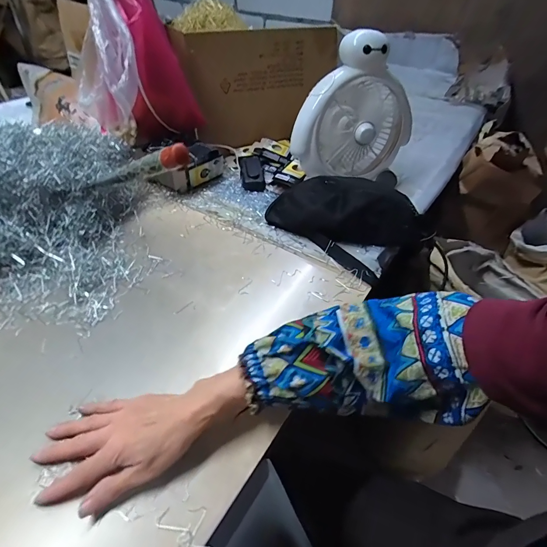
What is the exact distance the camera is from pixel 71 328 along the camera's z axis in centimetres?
45.5

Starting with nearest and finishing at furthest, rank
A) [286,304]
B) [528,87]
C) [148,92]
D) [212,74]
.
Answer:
[286,304], [148,92], [212,74], [528,87]

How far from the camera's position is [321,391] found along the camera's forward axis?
12.86 inches

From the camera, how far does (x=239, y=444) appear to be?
0.355m

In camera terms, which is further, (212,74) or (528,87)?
(528,87)

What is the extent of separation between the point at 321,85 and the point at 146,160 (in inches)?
13.67

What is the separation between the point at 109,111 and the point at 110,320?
42.1cm

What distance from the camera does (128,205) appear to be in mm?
635

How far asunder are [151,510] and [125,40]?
0.655 meters

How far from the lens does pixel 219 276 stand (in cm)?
53.1

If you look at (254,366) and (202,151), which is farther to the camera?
(202,151)

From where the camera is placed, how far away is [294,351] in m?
0.333

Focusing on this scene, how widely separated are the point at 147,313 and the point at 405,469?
3.002 feet

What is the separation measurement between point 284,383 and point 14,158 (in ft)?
1.646

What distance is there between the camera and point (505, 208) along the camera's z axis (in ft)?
2.874

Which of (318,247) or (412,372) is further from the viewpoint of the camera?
(318,247)

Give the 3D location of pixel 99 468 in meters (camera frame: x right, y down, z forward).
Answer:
(-0.162, 0.182, 0.315)

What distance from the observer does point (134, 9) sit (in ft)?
1.810

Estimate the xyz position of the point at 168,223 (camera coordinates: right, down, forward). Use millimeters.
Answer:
(-198, -94, 632)

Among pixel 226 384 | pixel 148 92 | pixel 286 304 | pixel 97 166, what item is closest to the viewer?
pixel 226 384

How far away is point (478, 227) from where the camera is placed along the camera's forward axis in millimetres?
975

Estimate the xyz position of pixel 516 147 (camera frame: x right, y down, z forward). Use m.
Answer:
(0.739, -0.383, 1.024)

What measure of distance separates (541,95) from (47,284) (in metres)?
1.425
